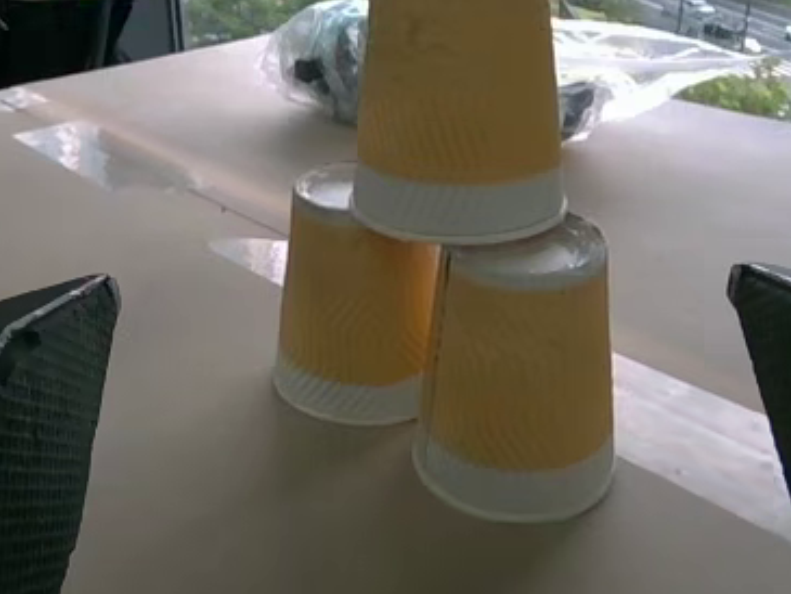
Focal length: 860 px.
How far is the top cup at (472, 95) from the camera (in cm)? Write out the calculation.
Real size ~ 5.9 cm
Opposite edges: (362, 95), (555, 95)
Size in the image = 555 - 362 = 193 px
Depth = focal length * real size / size in the image = 860 * 5.9 / 193 = 26.3 cm
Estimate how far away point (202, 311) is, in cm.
40.1
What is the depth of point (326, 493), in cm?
28.5
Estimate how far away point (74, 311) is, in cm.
8.9
